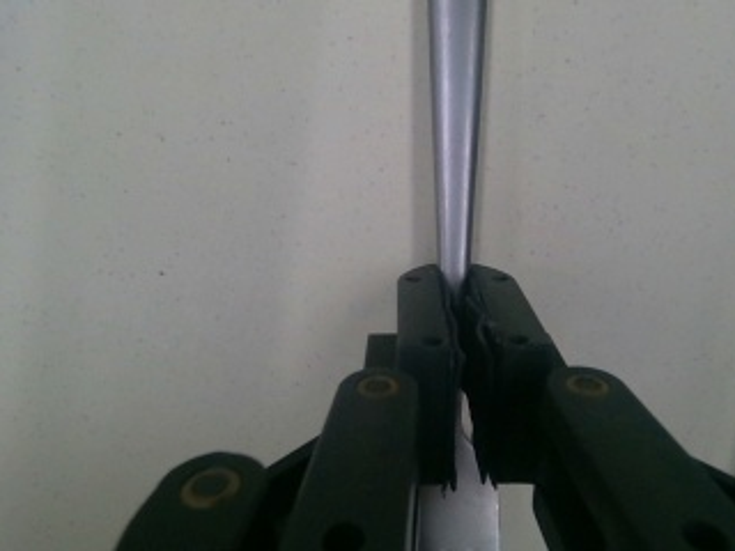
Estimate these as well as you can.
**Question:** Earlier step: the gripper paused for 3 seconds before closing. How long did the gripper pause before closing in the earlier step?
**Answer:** The gripper paused for 3 seconds before closing.

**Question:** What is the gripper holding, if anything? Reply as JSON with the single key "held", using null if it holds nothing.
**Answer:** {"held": "silver metal utensil"}

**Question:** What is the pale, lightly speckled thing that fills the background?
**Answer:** A flat surface

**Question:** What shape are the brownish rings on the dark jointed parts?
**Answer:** The brownish rings are round.

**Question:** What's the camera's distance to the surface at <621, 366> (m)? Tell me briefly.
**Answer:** Looking through the camera, the surface at <621, 366> is about 0.111 meters away.

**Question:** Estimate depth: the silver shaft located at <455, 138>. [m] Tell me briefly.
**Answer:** In camera coordinates, the silver shaft located at <455, 138> has a depth of 0.093 meters.

